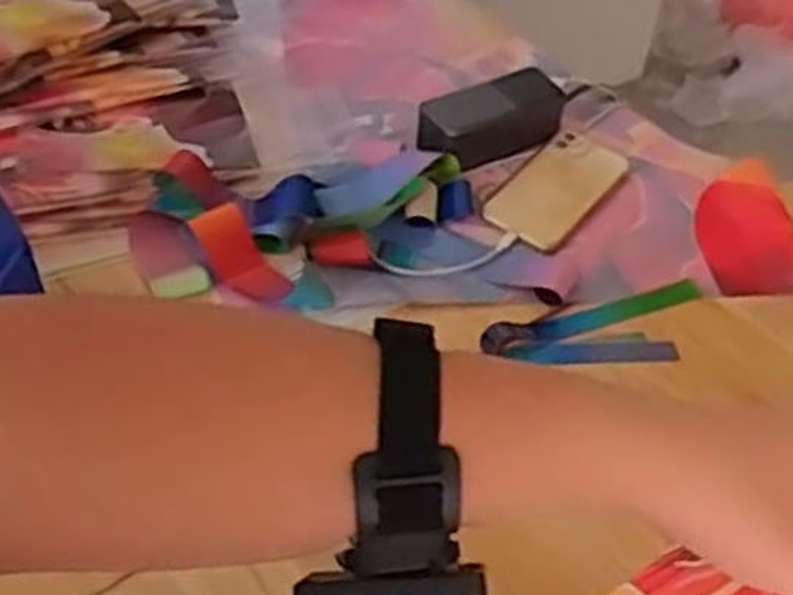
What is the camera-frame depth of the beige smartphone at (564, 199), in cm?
93.2
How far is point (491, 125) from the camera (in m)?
0.938
